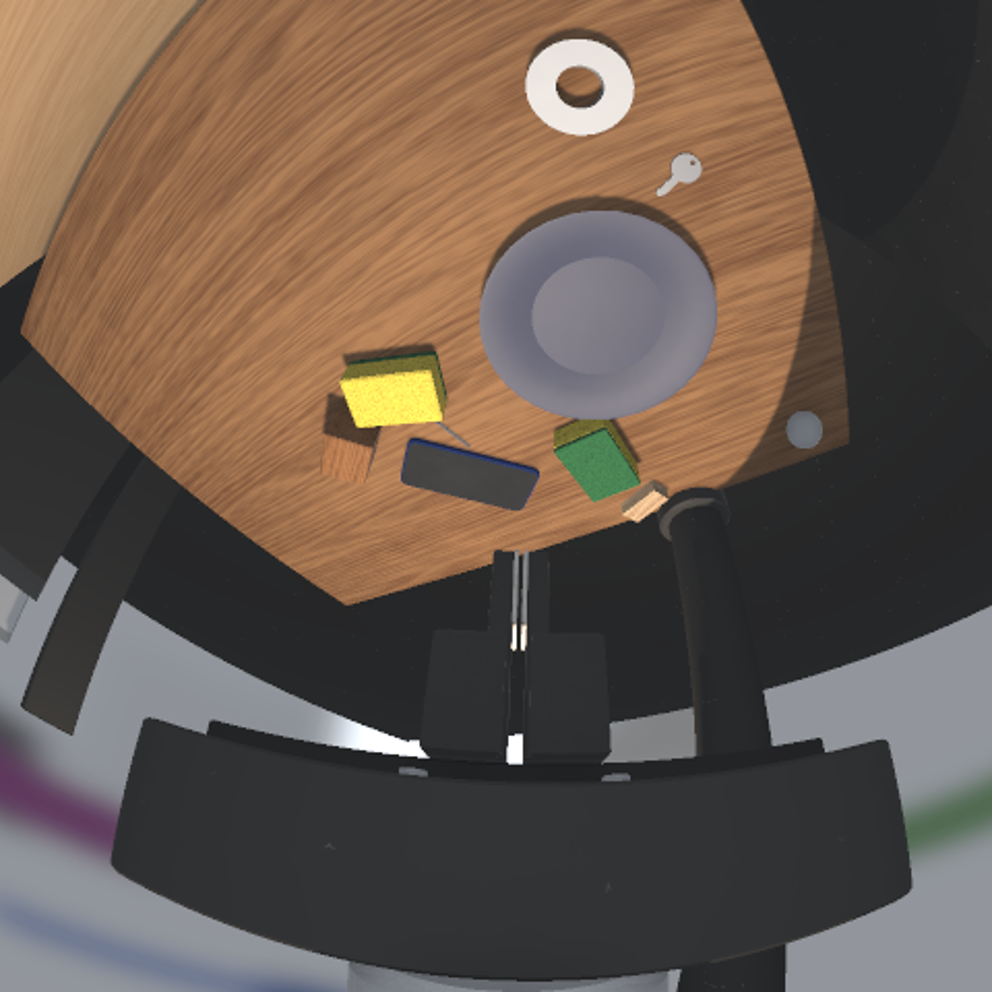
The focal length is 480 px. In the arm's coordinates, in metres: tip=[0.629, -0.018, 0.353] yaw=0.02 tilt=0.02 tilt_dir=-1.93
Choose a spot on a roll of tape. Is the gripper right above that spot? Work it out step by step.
Roll of tape: pixel (598, 63)
Where the gripper would land: (533, 218)
Offset right in the picture ≈ 0.038 m
Offset up in the picture ≈ 0.124 m
Picture right, in the arm's axes = (cos(yaw), sin(yaw)) = (cos(0.02), sin(0.02)) = (1.000, 0.020)
Picture up, in the arm's axes = (-sin(yaw), cos(yaw)) = (-0.020, 1.000)
Move = offset right × picture right + offset up × picture up = 0.038 × (1.000, 0.020) + 0.124 × (-0.020, 1.000) = (0.036, 0.125) m
Target = tip + move = (0.629, -0.018) + (0.036, 0.125) = (0.665, 0.107) m
Length of the move = √(0.036² + 0.125²) = 0.130 m
Lined up (within 0.02 m)? 0.130 ≥ 0.02, so no
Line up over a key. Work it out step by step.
Key: pixel (680, 172)
Where the gripper would land: (533, 218)
Offset right in the picture ≈ 0.107 m
Offset up in the picture ≈ 0.049 m
Picture right, in the arm's axes = (cos(yaw), sin(yaw)) = (cos(0.02), sin(0.02)) = (1.000, 0.020)
Picture up, in the arm's axes = (-sin(yaw), cos(yaw)) = (-0.020, 1.000)
Move = offset right × picture right + offset up × picture up = 0.107 × (1.000, 0.020) + 0.049 × (-0.020, 1.000) = (0.106, 0.051) m
Target = tip + move = (0.629, -0.018) + (0.106, 0.051) = (0.735, 0.033) m
Length of the move = √(0.106² + 0.051²) = 0.118 m
Lined up already (within 0.02 m)? 0.118 ≥ 0.02, so no
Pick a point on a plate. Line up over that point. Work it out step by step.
Plate: pixel (598, 315)
Where the gripper would land: (533, 218)
Offset right in the picture ≈ 0.057 m
Offset up in the picture ≈ -0.081 m
Picture right, in the arm's axes = (cos(yaw), sin(yaw)) = (cos(0.02), sin(0.02)) = (1.000, 0.020)
Picture up, in the arm's axes = (-sin(yaw), cos(yaw)) = (-0.020, 1.000)
Move = offset right × picture right + offset up × picture up = 0.057 × (1.000, 0.020) + (-0.081) × (-0.020, 1.000) = (0.059, -0.080) m
Target = tip + move = (0.629, -0.018) + (0.059, -0.080) = (0.688, -0.098) m
Length of the move = √(0.059² + (-0.080)²) = 0.099 m
Lined up already (within 0.02 m)? 0.099 ≥ 0.02, so no
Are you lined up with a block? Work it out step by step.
Block: pixel (348, 447)
Where the gripper would land: (533, 218)
Offset right in the picture ≈ -0.169 m
Offset up in the picture ≈ -0.197 m
Picture right, in the arm's axes = (cos(yaw), sin(yaw)) = (cos(0.02), sin(0.02)) = (1.000, 0.020)
Picture up, in the arm's axes = (-sin(yaw), cos(yaw)) = (-0.020, 1.000)
Move = offset right × picture right + offset up × picture up = -0.169 × (1.000, 0.020) + (-0.197) × (-0.020, 1.000) = (-0.165, -0.200) m
Target = tip + move = (0.629, -0.018) + (-0.165, -0.200) = (0.464, -0.218) m
Length of the move = √((-0.165)² + (-0.200)²) = 0.259 m
Lined up (within 0.02 m)? 0.259 ≥ 0.02, so no
